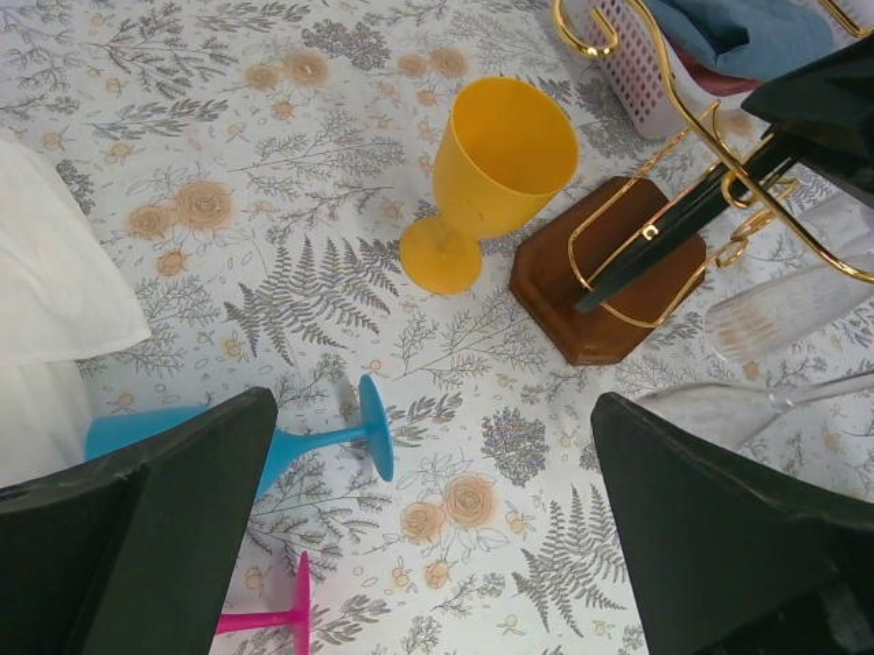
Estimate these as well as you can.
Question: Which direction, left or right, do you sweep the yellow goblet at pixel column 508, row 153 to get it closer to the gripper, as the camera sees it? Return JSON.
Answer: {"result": "left"}

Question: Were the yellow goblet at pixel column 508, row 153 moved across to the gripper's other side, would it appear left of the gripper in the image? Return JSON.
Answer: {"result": "yes"}

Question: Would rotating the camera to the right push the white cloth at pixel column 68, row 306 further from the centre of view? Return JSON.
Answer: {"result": "yes"}

